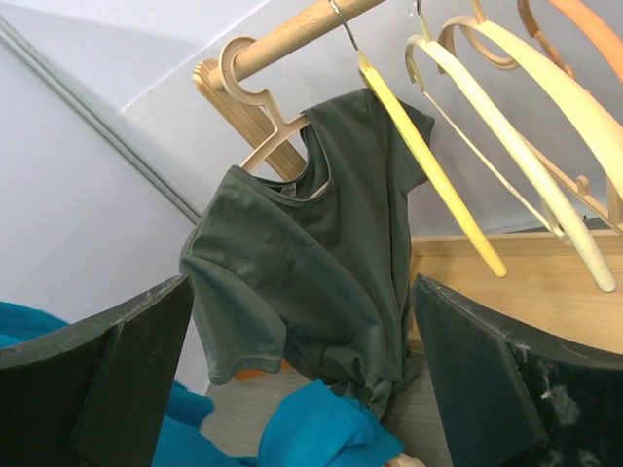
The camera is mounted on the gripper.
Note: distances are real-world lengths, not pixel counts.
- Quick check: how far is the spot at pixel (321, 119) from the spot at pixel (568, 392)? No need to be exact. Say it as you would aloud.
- forty-nine centimetres
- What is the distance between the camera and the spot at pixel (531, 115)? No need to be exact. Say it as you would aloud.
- sixty-one centimetres
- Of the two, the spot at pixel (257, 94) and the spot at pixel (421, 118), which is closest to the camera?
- the spot at pixel (257, 94)
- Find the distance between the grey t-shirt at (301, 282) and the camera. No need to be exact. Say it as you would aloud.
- fifty-one centimetres
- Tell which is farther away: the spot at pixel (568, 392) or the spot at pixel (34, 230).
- the spot at pixel (34, 230)
